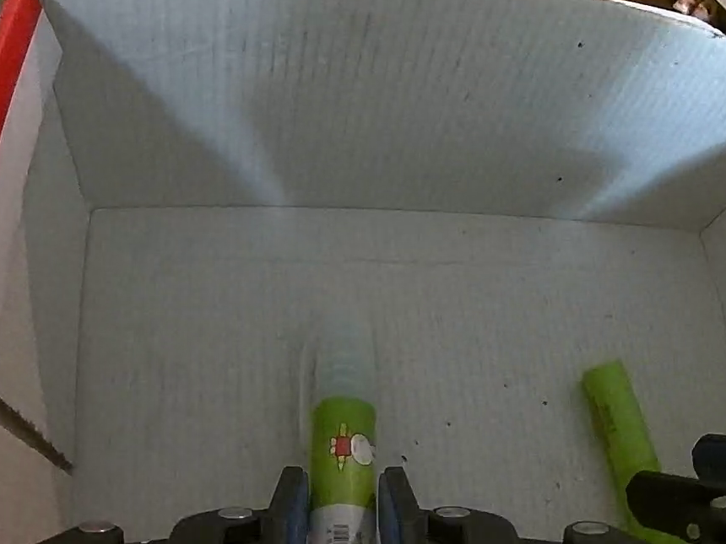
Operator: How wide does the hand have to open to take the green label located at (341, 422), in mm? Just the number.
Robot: 17
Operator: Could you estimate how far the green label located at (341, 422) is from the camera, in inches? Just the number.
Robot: 6.7
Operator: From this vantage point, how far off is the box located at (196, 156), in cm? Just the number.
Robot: 20.3
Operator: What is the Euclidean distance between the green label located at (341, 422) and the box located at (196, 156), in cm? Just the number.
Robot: 10.2
